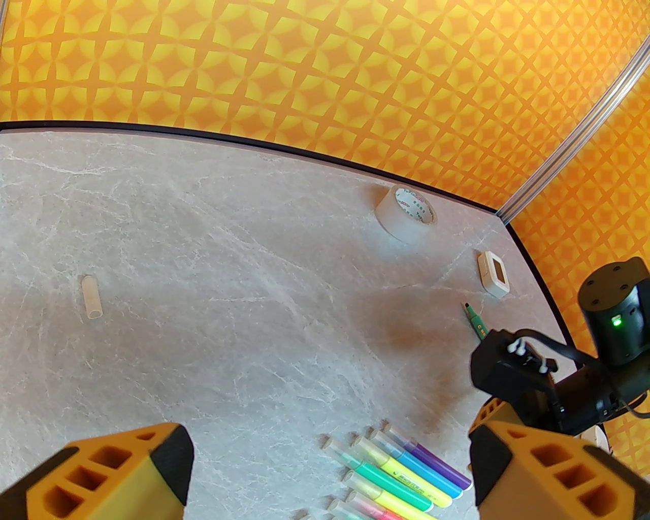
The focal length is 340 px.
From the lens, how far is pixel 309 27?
37.3 centimetres

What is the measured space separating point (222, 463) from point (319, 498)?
0.088m

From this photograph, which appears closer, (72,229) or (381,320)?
(72,229)

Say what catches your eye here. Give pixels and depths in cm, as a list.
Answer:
- uncapped green pen (474, 319): 47.1 cm
- desk (229, 304): 31.8 cm
- loose cap (91, 296): 25.0 cm

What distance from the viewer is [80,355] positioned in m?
0.219

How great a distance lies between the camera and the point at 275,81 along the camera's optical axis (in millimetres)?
435

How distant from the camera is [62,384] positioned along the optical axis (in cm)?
19.6

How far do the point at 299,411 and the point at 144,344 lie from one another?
14.8 centimetres

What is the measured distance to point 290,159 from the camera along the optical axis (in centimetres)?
51.1

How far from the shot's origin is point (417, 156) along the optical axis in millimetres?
627

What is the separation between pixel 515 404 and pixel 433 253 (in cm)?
32.1

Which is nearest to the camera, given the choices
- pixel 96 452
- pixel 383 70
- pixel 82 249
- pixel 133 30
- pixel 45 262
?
pixel 96 452

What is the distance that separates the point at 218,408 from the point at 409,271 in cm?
32.3

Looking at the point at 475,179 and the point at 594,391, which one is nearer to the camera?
the point at 594,391

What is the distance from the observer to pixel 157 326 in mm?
271

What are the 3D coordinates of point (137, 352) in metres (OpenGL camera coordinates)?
(-0.156, -0.066, -0.248)

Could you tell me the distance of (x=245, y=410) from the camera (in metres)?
0.265

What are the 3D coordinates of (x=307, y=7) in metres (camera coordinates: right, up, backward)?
(-0.021, 0.354, -0.345)
